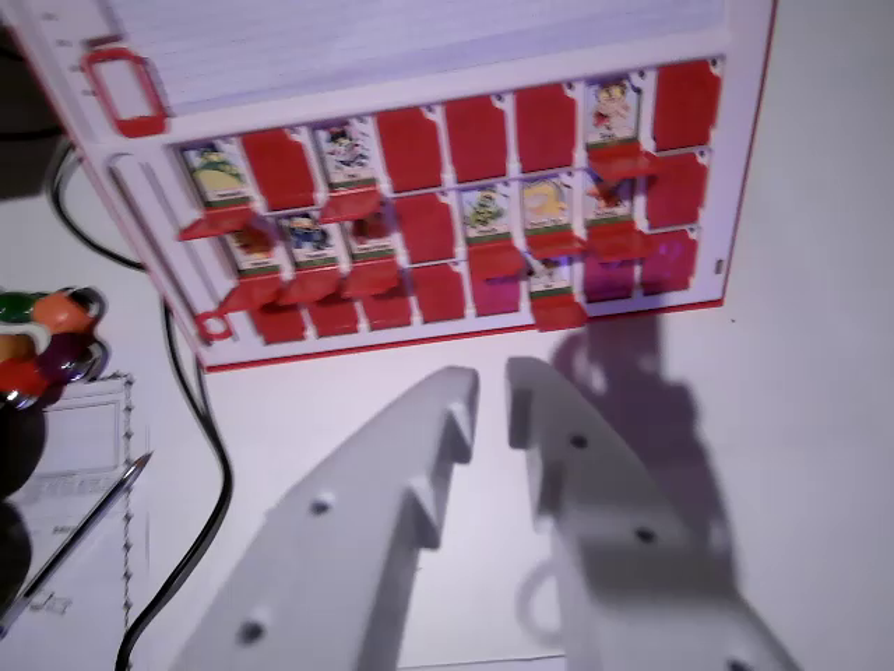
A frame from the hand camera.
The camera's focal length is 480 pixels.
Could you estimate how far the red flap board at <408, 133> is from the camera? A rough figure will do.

22 cm from the camera.

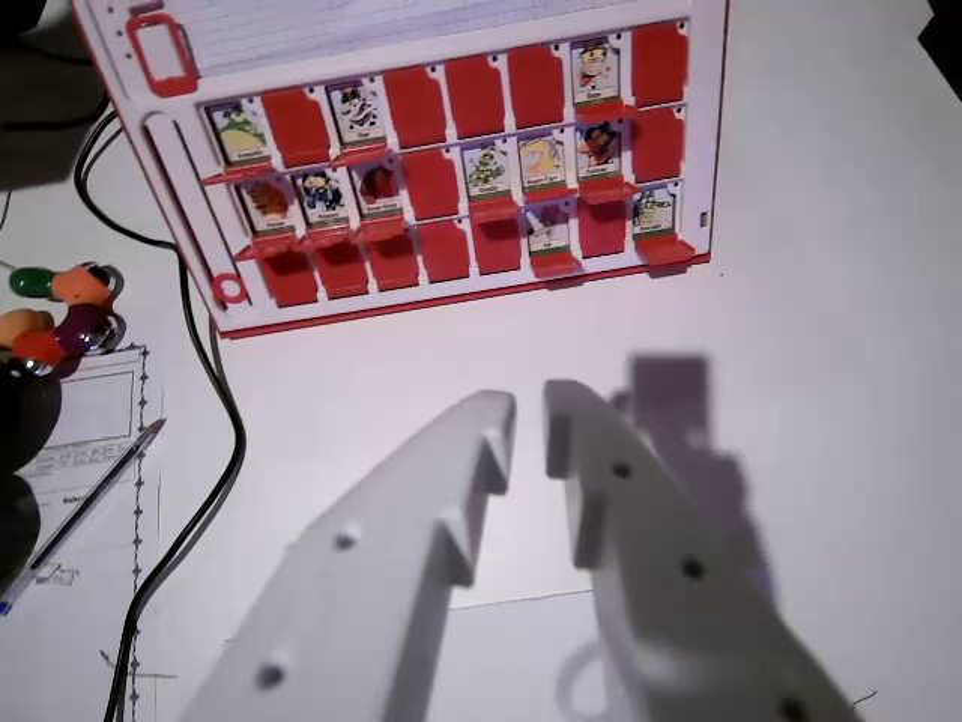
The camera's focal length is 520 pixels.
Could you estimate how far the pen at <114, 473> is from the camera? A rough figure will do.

31 cm from the camera.

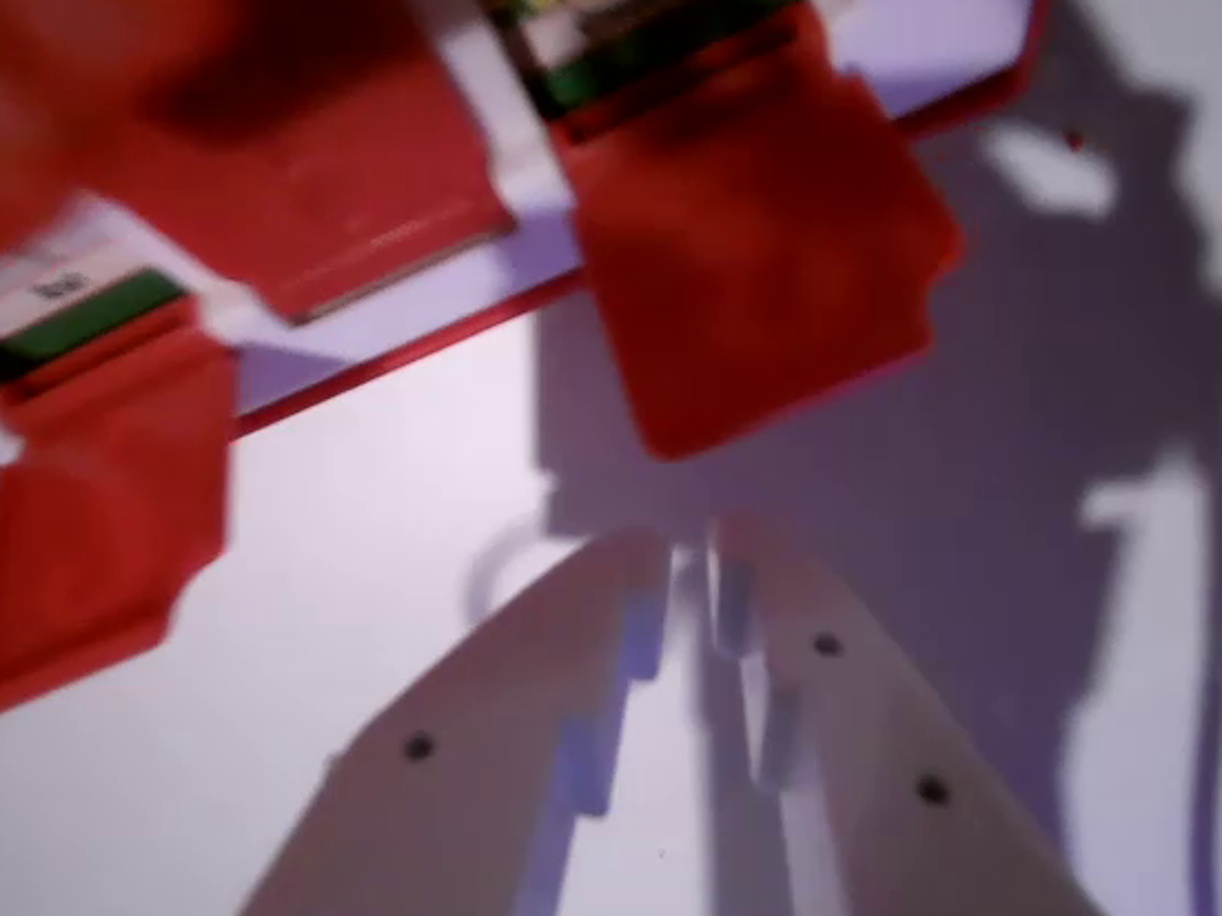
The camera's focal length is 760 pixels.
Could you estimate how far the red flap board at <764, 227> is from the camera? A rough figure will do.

6 cm from the camera.

